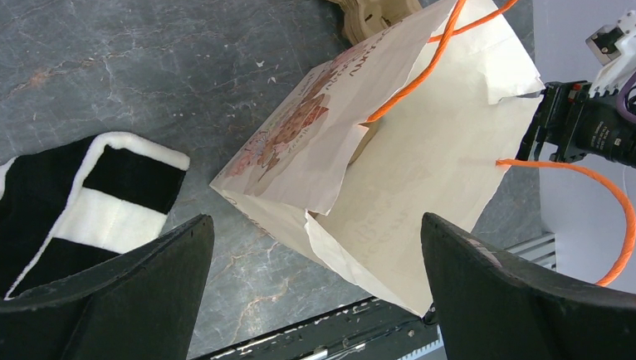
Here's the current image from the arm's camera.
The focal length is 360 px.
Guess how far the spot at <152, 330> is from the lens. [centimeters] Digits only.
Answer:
9.4
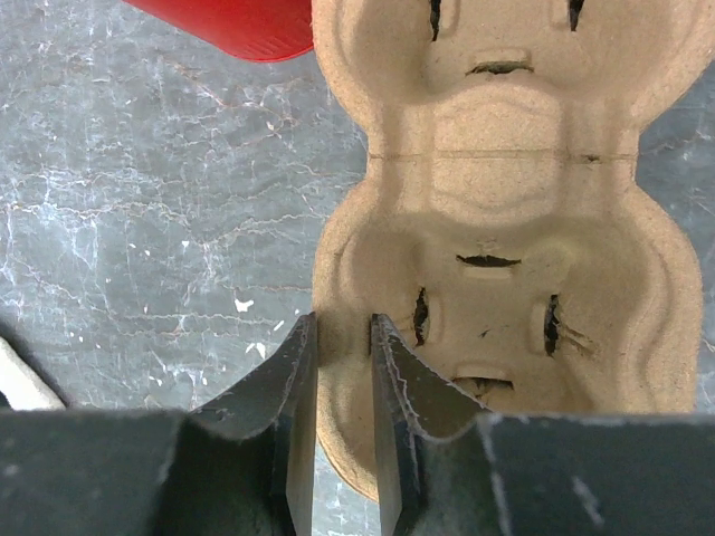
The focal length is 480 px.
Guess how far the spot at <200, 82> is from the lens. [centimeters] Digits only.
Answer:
24.2
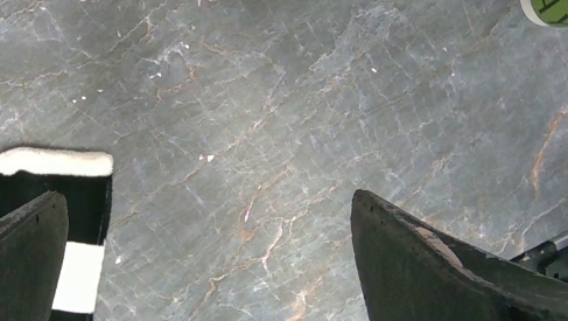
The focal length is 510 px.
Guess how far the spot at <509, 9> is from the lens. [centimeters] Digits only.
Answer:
49.0
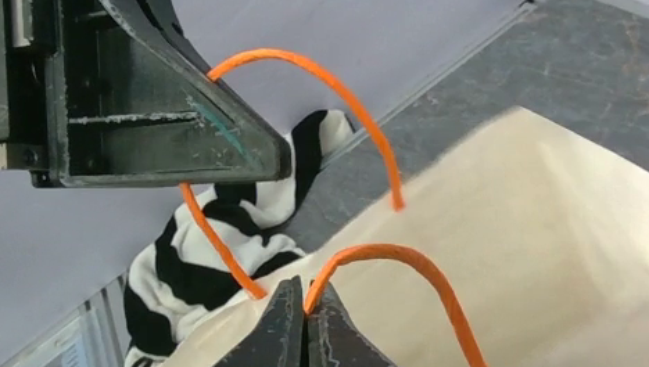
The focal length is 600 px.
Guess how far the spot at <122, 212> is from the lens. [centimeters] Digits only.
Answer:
79.2
